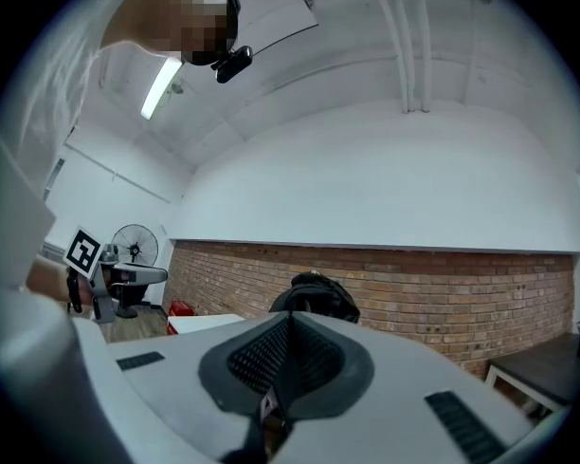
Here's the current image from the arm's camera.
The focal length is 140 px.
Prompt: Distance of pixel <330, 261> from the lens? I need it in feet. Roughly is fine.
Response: 3 feet.

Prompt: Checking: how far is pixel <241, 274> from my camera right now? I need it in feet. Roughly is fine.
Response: 4 feet.

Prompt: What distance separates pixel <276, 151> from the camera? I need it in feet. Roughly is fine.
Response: 5 feet.

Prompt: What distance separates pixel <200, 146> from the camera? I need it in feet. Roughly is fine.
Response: 7 feet.

